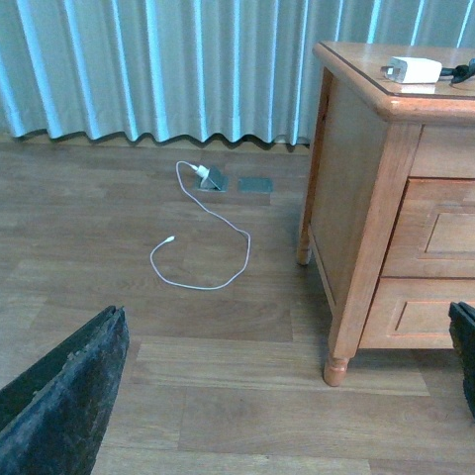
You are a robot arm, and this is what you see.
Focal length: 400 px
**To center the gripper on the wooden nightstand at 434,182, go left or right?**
I'm going with right.

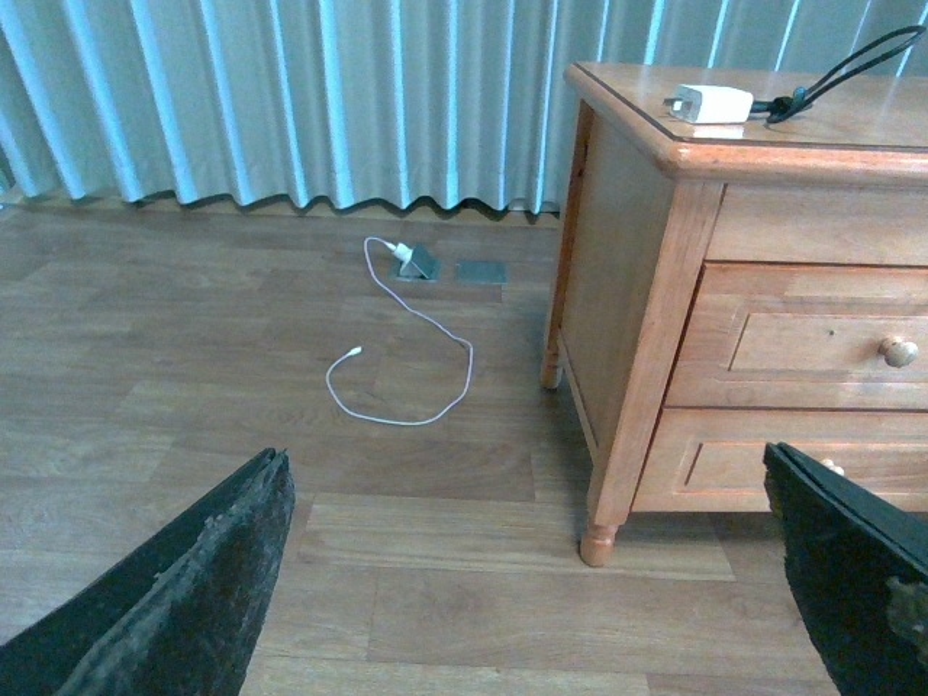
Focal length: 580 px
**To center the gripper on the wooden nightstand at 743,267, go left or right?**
I'm going with right.

